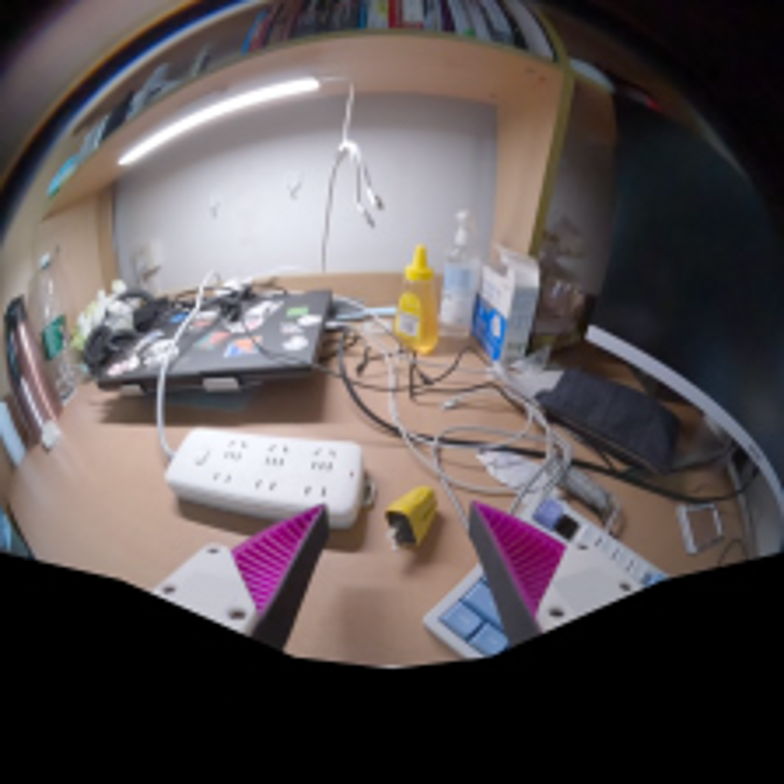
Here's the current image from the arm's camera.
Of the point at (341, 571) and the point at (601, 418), the point at (341, 571) is lower.
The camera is 21.9 cm above the table.
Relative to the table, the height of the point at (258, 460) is 2.9 cm.
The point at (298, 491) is 3.0 cm above the table.
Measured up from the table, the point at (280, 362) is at 6.0 cm.
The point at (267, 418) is 0.0 cm above the table.
